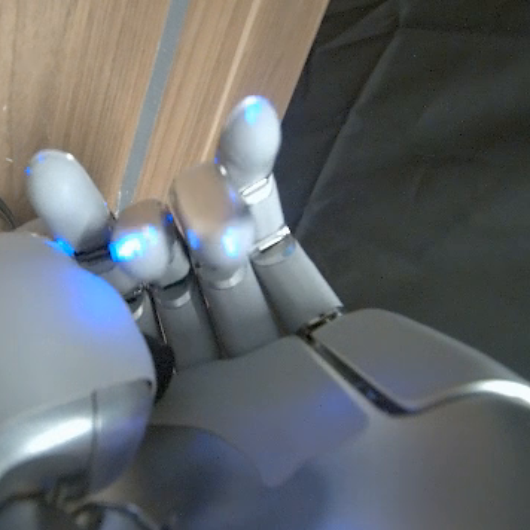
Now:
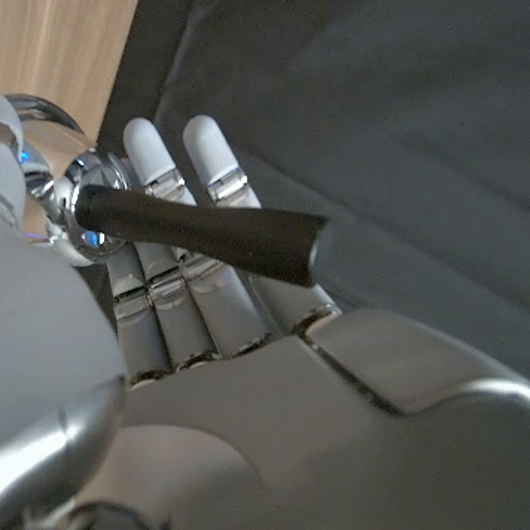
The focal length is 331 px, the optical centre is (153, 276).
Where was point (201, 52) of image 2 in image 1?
[320, 240]
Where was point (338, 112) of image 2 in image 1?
[508, 303]
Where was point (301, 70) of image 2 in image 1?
[445, 258]
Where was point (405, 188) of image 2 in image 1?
out of view
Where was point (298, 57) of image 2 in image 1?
[439, 245]
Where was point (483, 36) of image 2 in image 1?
out of view
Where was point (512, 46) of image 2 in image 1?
out of view
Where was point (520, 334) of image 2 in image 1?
out of view
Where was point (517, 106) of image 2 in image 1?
out of view
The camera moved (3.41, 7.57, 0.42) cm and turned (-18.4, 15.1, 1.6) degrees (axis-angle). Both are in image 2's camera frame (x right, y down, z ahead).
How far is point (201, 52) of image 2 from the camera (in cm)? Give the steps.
Match in image 1: (320, 240)
Lens distortion: small, but non-square pixels can throw off triangulation
Depth by eye: about 41.9 cm
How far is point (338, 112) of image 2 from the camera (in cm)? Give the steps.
Match in image 1: (508, 303)
Lens distortion: small, but non-square pixels can throw off triangulation
Depth by eye: about 39.0 cm
